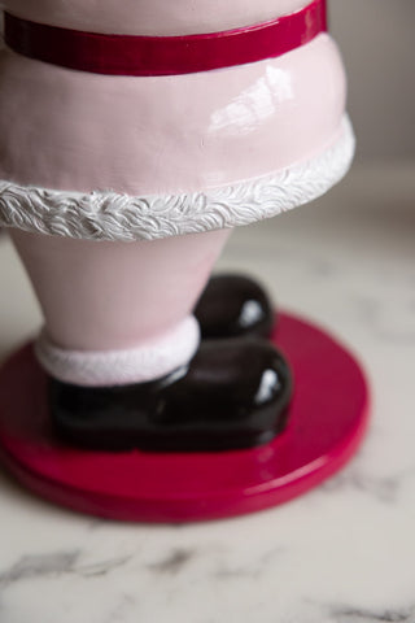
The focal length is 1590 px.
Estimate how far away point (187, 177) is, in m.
0.41
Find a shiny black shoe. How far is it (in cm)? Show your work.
Location: (184, 404)
Edge pixels: (55, 425), (291, 386)
Size in pixels = √((291 − 55)² + (425 − 386)²) = 239 px
True size ≈ 7.1 cm
Distance from the camera = focal length × true size ÷ size in pixels = 1590 × 7.1 ÷ 239 = 47.2 cm
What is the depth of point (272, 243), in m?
0.61
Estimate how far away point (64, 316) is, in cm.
45.5
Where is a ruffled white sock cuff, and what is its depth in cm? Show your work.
Location: (121, 360)
Edge pixels: (44, 369), (197, 347)
Size in pixels = √((197 − 44)² + (369 − 347)²) = 155 px
True size ≈ 4.5 cm
Distance from the camera = focal length × true size ÷ size in pixels = 1590 × 4.5 ÷ 155 = 46.2 cm
